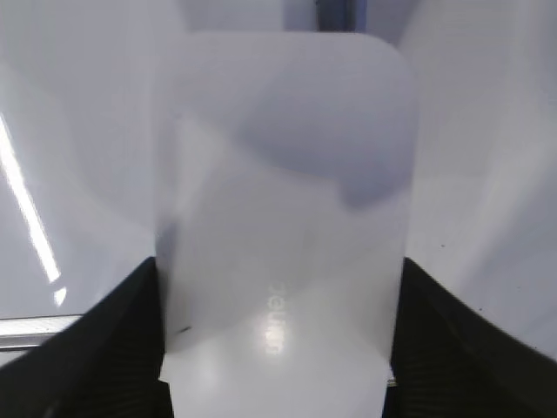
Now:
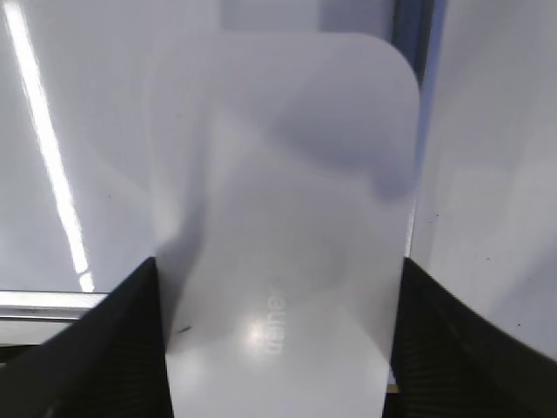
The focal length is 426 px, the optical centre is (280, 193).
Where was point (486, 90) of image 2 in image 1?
[425, 76]
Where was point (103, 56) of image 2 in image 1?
[12, 65]
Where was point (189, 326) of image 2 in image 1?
moved
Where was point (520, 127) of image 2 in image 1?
[463, 112]
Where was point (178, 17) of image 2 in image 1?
[90, 17]
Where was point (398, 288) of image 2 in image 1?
on the gripper
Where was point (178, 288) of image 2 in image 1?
moved
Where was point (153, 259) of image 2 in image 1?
on the gripper
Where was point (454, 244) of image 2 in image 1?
[409, 236]
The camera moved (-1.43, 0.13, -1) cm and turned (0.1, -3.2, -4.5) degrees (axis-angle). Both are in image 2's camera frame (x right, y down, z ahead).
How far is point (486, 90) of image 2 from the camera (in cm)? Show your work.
Match in image 1: (425, 76)
Lens distortion: small
With the camera's turn undone = (425, 76) rotated by (-0.1, 3.2, 4.5) degrees = (461, 87)
Parallax in x = 461 - 486 = -25 px
Pixels from centre = 461 - 280 = 181 px
Depth = (focal length · move right - pixels from centre · move ahead) / parallax = (426 · (-1.43) - 181 · (-1)) / (-25) = (-609.18 - (-181)) / (-25) = -428.18 / (-25) = 17.1 cm
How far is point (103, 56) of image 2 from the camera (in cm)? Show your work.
Match in image 1: (12, 65)
Lens distortion: small
With the camera's turn undone = (12, 65) rotated by (-0.1, 3.2, 4.5) degrees = (55, 51)
Parallax in x = 55 - 103 = -48 px
Pixels from centre = 55 - 280 = -225 px
Depth = (focal length · move right - pixels from centre · move ahead) / parallax = (426 · (-1.43) - (-225) · (-1)) / (-48) = (-609.18 - 225) / (-48) = -834.18 / (-48) = 17.4 cm
